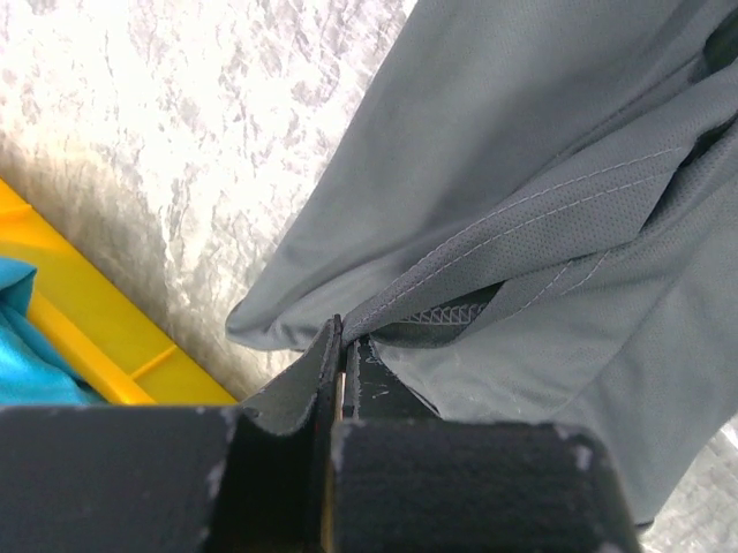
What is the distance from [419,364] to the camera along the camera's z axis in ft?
0.741

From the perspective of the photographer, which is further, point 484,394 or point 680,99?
point 484,394

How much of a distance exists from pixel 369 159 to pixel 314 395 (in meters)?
0.144

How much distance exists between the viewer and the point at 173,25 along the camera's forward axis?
21.9 cm

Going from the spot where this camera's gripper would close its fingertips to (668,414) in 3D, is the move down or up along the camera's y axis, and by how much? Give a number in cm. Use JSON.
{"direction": "down", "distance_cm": 4.3}

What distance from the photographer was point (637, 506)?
0.215 m

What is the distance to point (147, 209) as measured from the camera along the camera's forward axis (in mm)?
261

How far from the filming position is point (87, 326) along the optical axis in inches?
9.60

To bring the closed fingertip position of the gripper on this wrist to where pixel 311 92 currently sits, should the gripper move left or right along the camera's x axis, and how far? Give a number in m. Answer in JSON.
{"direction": "left", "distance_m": 0.020}

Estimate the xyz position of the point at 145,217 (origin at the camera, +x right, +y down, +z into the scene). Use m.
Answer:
(-0.130, -0.037, 0.263)

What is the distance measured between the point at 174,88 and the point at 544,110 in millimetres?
180

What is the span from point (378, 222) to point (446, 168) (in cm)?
4.0

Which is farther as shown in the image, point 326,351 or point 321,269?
point 321,269

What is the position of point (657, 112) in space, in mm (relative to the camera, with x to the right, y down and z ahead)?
(106, -61, 163)

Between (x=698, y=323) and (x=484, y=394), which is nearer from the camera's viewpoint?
(x=698, y=323)

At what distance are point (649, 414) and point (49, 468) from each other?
0.759 ft

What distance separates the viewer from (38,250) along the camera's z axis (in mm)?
260

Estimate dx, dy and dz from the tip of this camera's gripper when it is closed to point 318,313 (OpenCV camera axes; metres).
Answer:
(-0.018, -0.001, 0.073)

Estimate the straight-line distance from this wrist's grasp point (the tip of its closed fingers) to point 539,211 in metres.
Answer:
0.082

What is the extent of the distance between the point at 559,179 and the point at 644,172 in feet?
0.090

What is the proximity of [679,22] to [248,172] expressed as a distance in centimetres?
19.0

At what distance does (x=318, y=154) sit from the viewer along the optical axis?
0.716 feet

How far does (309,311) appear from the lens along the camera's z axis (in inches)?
8.78

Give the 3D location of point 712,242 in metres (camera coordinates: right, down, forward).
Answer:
(0.135, -0.014, 0.175)

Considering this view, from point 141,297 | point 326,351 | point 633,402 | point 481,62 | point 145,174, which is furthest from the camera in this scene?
point 141,297

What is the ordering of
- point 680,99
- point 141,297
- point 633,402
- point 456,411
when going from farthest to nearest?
1. point 141,297
2. point 456,411
3. point 633,402
4. point 680,99

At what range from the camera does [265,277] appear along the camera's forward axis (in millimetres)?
229
